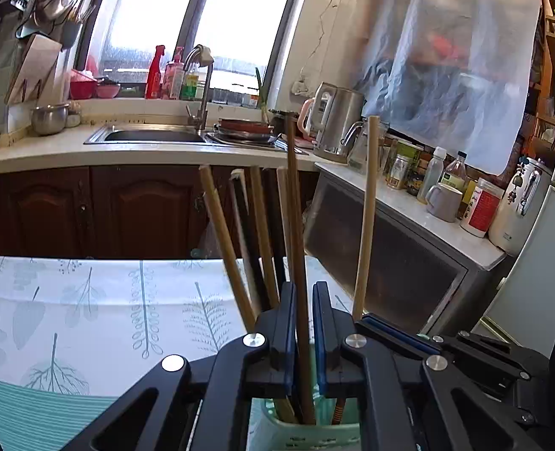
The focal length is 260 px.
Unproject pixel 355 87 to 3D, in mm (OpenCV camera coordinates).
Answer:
(381, -699, 1146)

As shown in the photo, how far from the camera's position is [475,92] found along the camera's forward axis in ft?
2.034

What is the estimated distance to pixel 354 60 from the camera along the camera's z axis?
4.198 feet

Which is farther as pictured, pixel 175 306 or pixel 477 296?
pixel 477 296

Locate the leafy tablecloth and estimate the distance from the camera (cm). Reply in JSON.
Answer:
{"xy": [90, 318], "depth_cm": 26.6}

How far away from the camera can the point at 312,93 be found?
1297 millimetres

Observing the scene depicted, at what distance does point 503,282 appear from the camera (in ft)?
1.308

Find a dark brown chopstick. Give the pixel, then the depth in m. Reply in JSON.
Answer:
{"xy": [295, 212], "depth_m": 0.128}

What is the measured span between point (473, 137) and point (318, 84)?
0.908 metres

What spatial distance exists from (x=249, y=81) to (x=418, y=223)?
1.153 m

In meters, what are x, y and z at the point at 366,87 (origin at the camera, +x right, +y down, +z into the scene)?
(0.417, -0.669, 1.083)

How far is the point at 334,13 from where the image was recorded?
1.103 m

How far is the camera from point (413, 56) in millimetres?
830

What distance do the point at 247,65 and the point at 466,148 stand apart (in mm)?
1135

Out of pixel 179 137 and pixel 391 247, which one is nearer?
pixel 391 247

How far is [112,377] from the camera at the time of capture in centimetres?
20.9

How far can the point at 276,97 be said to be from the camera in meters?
1.257

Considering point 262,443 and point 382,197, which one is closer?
point 262,443

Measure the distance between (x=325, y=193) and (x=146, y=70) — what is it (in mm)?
1092
